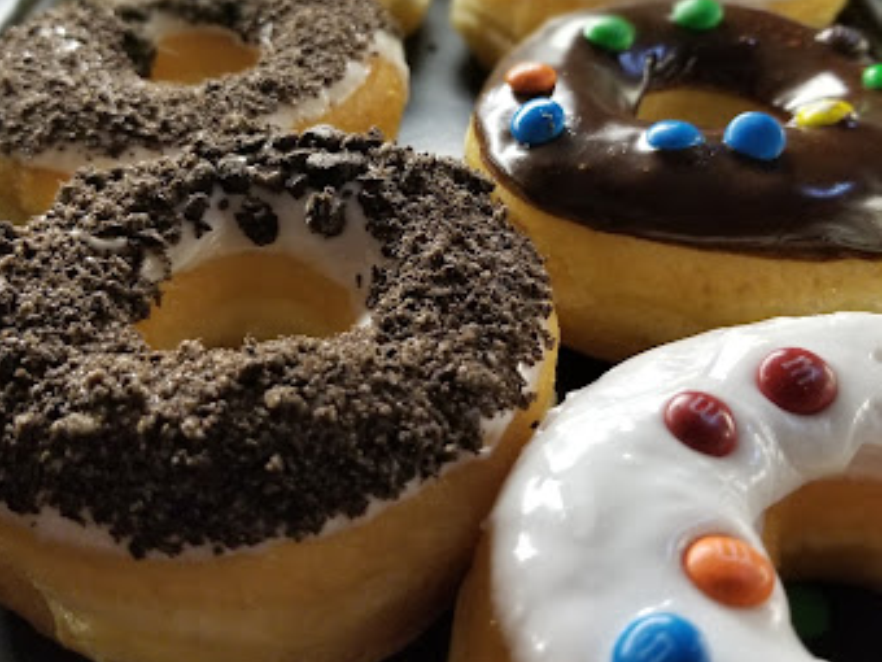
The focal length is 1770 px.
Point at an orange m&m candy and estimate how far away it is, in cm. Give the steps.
Pixel: (730, 572)
Endpoints: (686, 551), (771, 590)
Apparent span = √((771 - 686)² + (590 - 551)²) = 94 px
True span ≈ 1.3 cm
Distance from the camera = focal length · true span / apparent span = 1770 · 1.3 / 94 = 24.5 cm
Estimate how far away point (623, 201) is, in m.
0.307
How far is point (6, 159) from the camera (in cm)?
32.7
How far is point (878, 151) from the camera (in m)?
0.312
